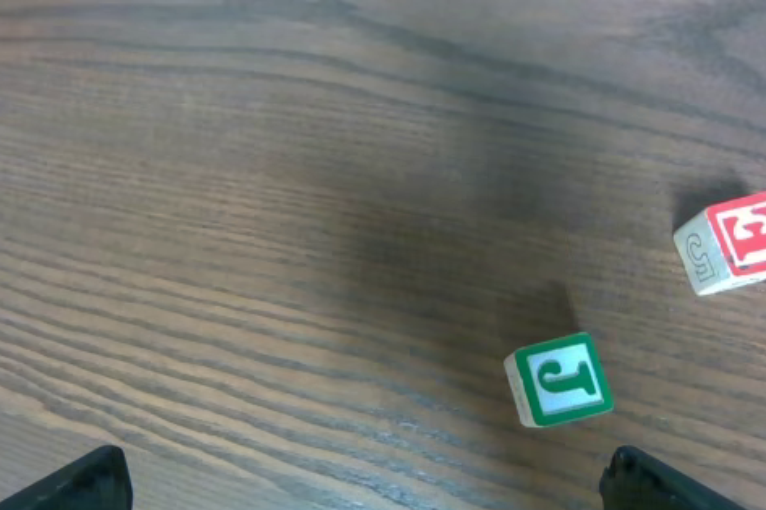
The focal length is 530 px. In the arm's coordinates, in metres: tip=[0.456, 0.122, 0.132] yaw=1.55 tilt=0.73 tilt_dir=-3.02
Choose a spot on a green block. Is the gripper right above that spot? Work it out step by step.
Green block: at (554, 369)
Where the gripper would land: (395, 452)
Gap right in the image ≈ 0.062 m
Gap up in the image ≈ 0.031 m
Image right, in the arm's axes = (cos(yaw), sin(yaw)) = (cos(1.55), sin(1.55)) = (0.021, 1.000)
Image up, in the arm's axes = (-sin(yaw), cos(yaw)) = (-1.000, 0.021)
Move = gap right * image right + gap up * image up = 0.062 * (0.021, 1.000) + 0.031 * (-1.000, 0.021) = (-0.030, 0.063) m
New position = tip + move = (0.456, 0.122) + (-0.030, 0.063) = (0.426, 0.185) m
Distance to move = sqrt((-0.030)^2 + 0.063^2) = 0.070 m
Lined up (within 0.02 m)? 0.070 >= 0.02, so no
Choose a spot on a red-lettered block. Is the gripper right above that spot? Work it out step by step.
Red-lettered block: at (740, 243)
Where the gripper would land: (395, 452)
Gap right in the image ≈ 0.134 m
Gap up in the image ≈ 0.079 m
Image right, in the arm's axes = (cos(yaw), sin(yaw)) = (cos(1.55), sin(1.55)) = (0.021, 1.000)
Image up, in the arm's axes = (-sin(yaw), cos(yaw)) = (-1.000, 0.021)
Move = gap right * image right + gap up * image up = 0.134 * (0.021, 1.000) + 0.079 * (-1.000, 0.021) = (-0.076, 0.136) m
New position = tip + move = (0.456, 0.122) + (-0.076, 0.136) = (0.380, 0.258) m
Distance to move = sqrt((-0.076)^2 + 0.136^2) = 0.156 m
Lined up (within 0.02 m)? 0.156 >= 0.02, so no
